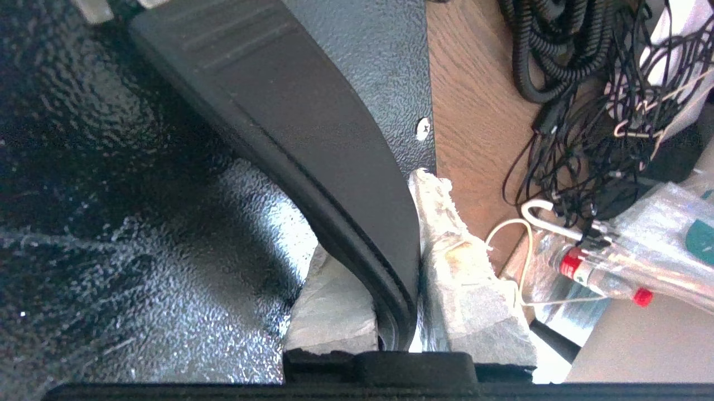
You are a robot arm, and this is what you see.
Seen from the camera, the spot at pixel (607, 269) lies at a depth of 60.6 centimeters.
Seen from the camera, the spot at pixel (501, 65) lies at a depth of 51.0 centimeters.
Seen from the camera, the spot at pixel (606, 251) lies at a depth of 57.6 centimeters.
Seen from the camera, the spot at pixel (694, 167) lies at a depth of 70.7 centimeters.
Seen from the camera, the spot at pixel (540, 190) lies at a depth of 68.0 centimeters.
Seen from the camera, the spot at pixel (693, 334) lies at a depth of 60.1 centimeters.
